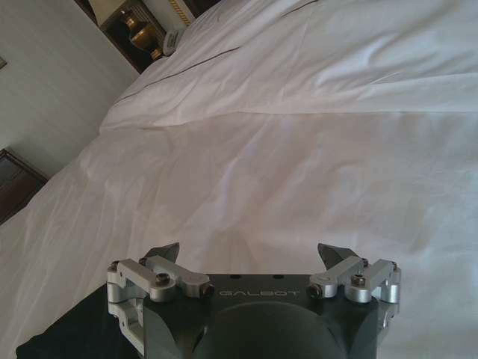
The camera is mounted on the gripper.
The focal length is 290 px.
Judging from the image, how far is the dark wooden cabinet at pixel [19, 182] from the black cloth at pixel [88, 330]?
2808 mm
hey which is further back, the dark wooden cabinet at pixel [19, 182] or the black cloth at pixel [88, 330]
the dark wooden cabinet
